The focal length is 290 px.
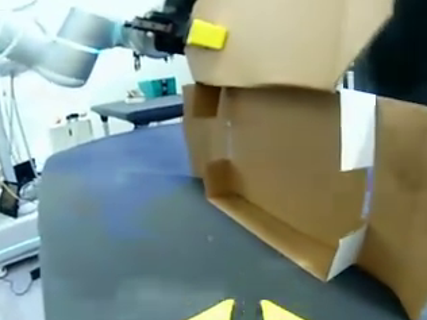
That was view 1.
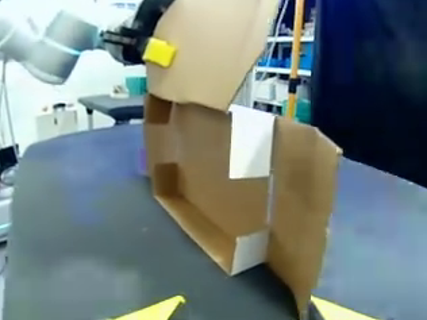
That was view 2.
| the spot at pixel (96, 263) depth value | 24.4 cm |
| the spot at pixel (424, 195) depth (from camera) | 43.6 cm |
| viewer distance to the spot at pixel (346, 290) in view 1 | 17.8 cm |
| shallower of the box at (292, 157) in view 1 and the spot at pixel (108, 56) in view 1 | the box at (292, 157) in view 1 |
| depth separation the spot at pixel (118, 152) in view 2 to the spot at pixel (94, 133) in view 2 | 20.2 cm |
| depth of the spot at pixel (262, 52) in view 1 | 20.1 cm |
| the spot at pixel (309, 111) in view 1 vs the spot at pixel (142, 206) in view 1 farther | the spot at pixel (142, 206) in view 1 |
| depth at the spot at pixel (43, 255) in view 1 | 25.1 cm |
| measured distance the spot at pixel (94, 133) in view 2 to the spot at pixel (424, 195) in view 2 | 86.1 cm |
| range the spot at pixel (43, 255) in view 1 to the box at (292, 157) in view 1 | 27.4 cm |
